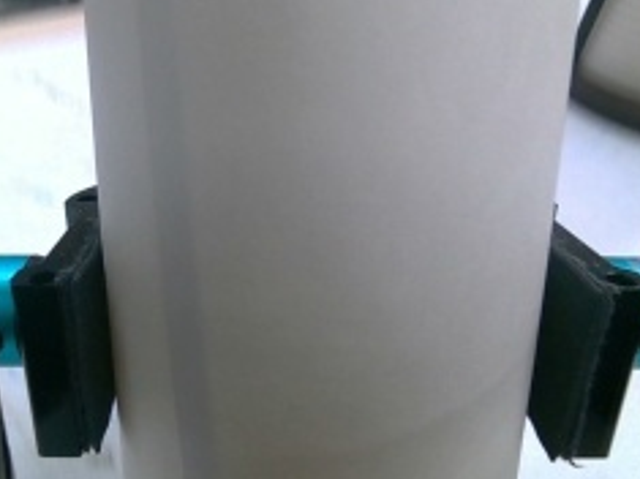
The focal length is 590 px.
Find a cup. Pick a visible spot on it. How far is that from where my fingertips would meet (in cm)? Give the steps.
Where the fingertips would meet: pixel (304, 250), depth ≈ 11.2 cm
Cup: pixel (328, 219), depth ≈ 6.3 cm
Forward = object depth − fingertip depth = 6.3 − 11.2 = -4.9 cm
Right of the fingertips ≈ -0.2 cm
Down from the fingertips ≈ -0.6 cm
Straight-line distance = √(forward² + right² + down²) = √((-4.9)² + (-0.2)² + (-0.6)²) = 4.9 cm
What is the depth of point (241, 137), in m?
0.063
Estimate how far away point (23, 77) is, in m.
0.265
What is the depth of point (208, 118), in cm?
6.3
